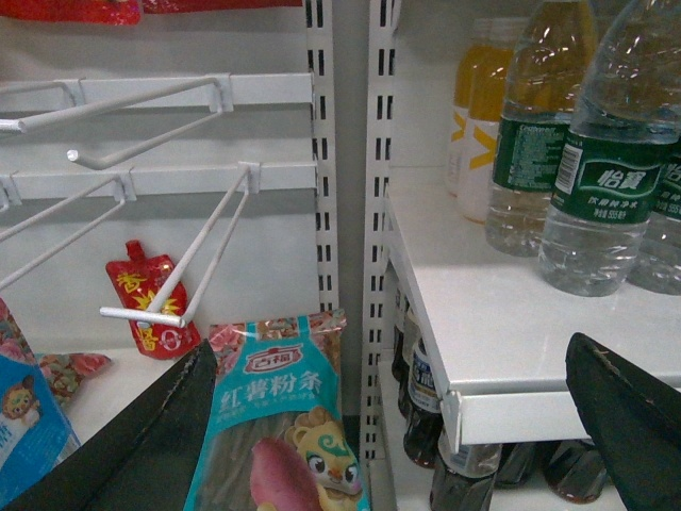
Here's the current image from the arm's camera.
> how much sideways and how much vertical for the gripper to target the noodle packet at pixel (275, 452)
0.083 m left, 0.312 m down.
> how much sideways and how much vertical for the gripper to target the dark cola bottle at pixel (464, 476)
0.102 m right, 0.310 m down.
> how much sideways and how much vertical for the gripper to target the teal snack bag at pixel (38, 439)
0.275 m left, 0.246 m down.
> How far must I push the gripper forward so the fingertips line up with the noodle packet at pixel (275, 452)?
~0.202 m.
